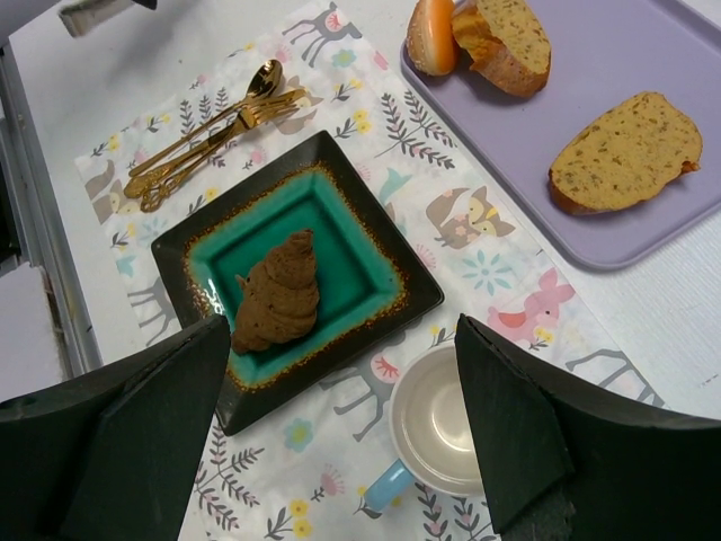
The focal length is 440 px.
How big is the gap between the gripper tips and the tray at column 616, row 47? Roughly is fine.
~0.41 metres
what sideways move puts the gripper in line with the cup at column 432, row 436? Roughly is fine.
right by 0.05 metres
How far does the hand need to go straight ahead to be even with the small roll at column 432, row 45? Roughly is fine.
~0.33 metres
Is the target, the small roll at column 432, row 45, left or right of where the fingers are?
right
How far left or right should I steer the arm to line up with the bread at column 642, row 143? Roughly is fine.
right by 0.22 metres
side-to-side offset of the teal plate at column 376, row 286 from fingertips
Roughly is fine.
right by 0.02 metres
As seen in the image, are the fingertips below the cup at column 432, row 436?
no
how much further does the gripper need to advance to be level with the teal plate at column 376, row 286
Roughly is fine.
~0.15 metres
